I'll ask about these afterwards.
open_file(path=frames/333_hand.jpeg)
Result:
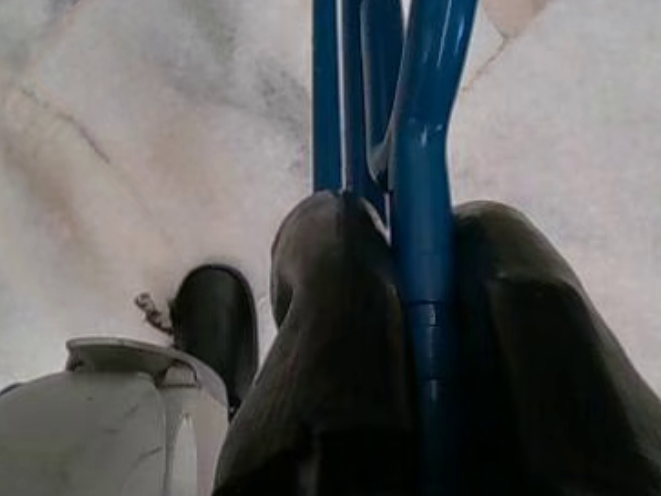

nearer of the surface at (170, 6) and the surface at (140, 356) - the surface at (140, 356)
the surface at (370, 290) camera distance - 2.9in
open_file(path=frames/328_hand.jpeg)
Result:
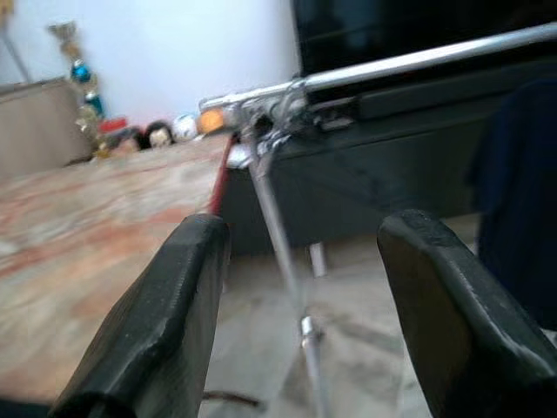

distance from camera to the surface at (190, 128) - 50.0in
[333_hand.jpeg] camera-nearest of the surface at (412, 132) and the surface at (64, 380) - the surface at (412, 132)
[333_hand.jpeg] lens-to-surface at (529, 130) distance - 25.3in
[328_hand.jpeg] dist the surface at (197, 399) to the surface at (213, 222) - 1.6in
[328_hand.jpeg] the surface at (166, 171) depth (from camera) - 22.9in
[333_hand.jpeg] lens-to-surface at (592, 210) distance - 25.7in
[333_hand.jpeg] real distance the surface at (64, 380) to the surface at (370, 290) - 9.4in
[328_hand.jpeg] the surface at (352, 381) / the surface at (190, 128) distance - 38.5in
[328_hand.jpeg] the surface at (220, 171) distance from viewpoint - 20.8in
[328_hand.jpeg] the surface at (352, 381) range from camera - 38.7in
